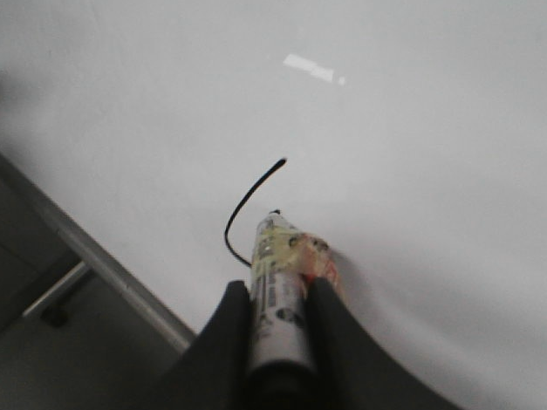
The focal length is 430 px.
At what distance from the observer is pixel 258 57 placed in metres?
0.207

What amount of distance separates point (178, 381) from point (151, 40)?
0.227 m

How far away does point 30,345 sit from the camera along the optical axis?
1249 millimetres

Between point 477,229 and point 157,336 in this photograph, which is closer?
point 477,229

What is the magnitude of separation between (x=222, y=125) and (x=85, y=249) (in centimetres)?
15.7

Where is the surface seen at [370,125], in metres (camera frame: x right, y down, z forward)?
(0.040, -0.033, 0.175)

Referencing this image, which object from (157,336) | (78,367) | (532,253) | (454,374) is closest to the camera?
(532,253)

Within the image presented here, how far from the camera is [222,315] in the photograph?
0.094 meters

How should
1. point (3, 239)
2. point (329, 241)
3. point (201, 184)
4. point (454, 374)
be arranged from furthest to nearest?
point (3, 239) → point (201, 184) → point (329, 241) → point (454, 374)

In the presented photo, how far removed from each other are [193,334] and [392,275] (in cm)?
13.4

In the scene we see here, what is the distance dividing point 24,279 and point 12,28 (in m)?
1.044

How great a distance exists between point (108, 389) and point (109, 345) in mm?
117

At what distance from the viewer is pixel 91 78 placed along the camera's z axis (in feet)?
0.955

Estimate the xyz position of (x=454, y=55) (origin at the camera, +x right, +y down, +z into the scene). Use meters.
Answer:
(0.065, -0.053, 0.152)

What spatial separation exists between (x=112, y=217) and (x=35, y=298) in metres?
1.159

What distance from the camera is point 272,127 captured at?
20.6 cm

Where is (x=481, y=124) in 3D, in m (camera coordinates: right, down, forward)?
(0.072, -0.028, 0.149)

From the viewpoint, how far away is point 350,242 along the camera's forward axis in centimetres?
18.7

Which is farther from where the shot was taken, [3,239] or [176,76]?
[3,239]

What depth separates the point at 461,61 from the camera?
0.151 m

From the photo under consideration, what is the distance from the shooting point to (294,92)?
196mm

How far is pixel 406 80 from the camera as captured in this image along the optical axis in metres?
0.164
